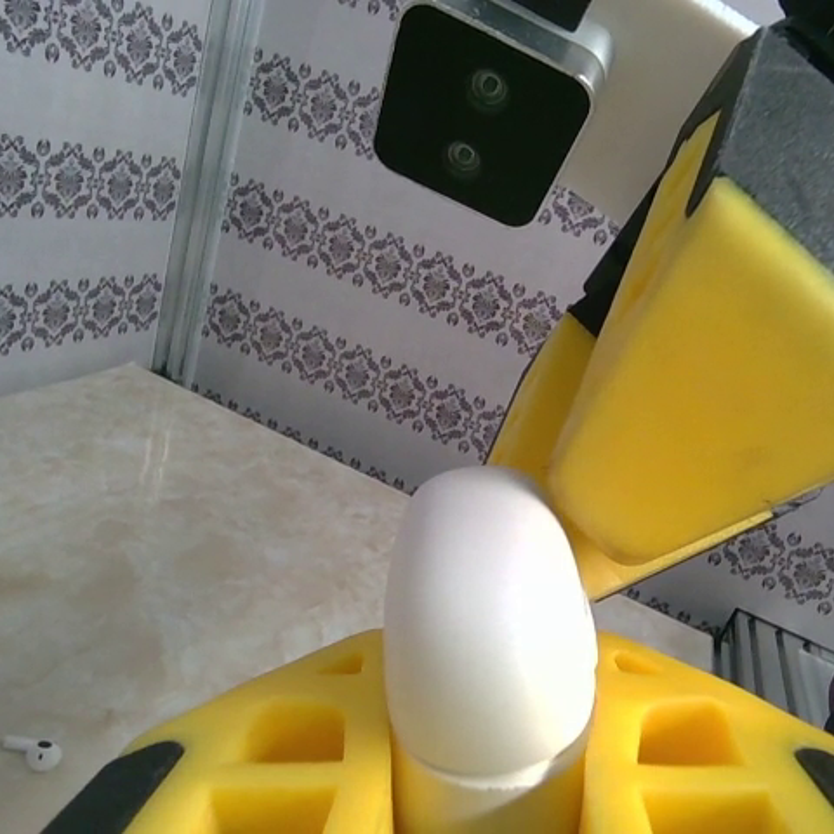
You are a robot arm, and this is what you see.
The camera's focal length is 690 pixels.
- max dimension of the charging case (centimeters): 3.2
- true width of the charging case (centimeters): 2.1
